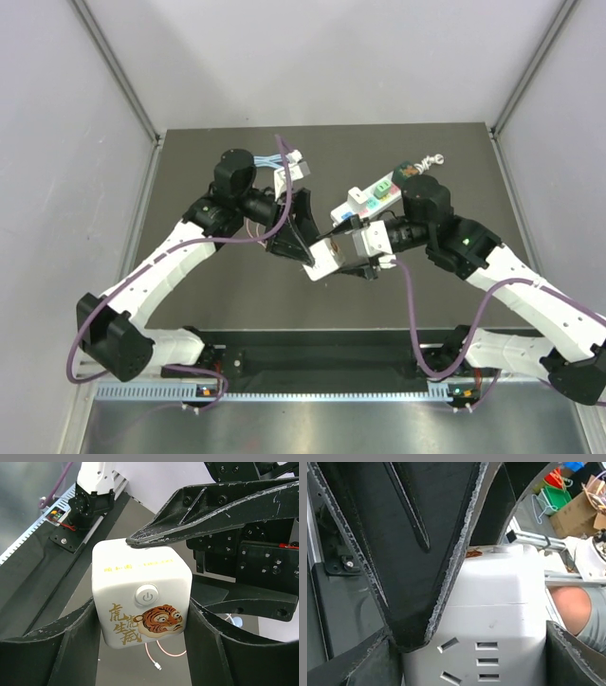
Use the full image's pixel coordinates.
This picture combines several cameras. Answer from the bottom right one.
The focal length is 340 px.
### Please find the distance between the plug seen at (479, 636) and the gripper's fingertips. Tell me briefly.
The fingertips are 3.1 centimeters from the plug seen at (479, 636).

